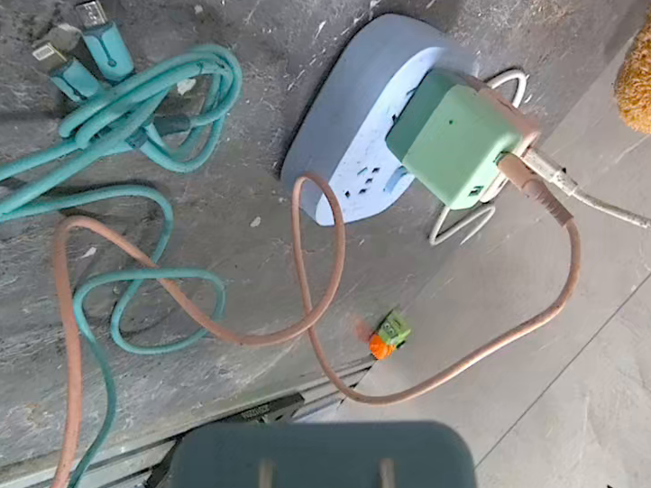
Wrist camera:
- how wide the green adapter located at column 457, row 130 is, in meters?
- The green adapter located at column 457, row 130 measures 0.048 m across.
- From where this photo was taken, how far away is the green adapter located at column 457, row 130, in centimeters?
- The distance between the lens and the green adapter located at column 457, row 130 is 25.7 cm.
